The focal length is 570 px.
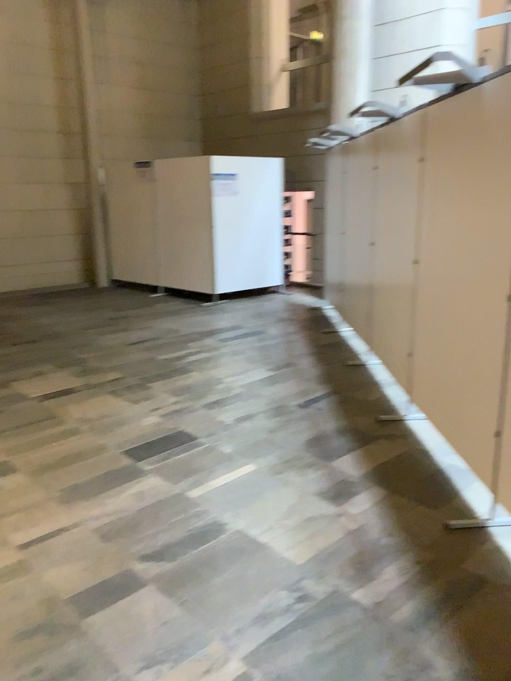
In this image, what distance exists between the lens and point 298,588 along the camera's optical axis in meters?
2.20

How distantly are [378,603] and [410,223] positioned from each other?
7.41 ft

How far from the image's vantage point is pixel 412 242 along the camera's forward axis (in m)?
3.47

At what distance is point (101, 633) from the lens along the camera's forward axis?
1977 mm

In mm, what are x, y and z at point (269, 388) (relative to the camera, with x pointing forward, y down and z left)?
(4391, 387, -95)

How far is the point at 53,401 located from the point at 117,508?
165 centimetres

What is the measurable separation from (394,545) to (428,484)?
1.96ft

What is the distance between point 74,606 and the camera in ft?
6.90

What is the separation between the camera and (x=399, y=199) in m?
3.69

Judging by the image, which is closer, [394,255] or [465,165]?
[465,165]

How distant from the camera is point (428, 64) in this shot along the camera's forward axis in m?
2.31

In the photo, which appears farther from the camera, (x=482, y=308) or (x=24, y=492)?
(x=24, y=492)

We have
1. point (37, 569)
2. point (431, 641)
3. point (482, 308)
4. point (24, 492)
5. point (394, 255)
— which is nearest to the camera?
point (431, 641)

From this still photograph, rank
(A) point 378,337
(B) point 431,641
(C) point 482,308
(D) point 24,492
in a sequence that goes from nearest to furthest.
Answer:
(B) point 431,641, (C) point 482,308, (D) point 24,492, (A) point 378,337

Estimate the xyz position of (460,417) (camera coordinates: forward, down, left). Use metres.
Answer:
(2.84, 0.40, -1.02)

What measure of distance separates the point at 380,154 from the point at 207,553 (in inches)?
121

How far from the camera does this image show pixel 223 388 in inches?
173

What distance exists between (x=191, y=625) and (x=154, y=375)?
2836mm

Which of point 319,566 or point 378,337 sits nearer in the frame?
point 319,566

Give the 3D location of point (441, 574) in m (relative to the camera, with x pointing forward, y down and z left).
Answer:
(2.26, 0.94, -0.74)

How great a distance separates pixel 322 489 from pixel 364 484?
233 mm

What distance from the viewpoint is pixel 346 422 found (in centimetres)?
375

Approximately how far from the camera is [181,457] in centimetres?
328
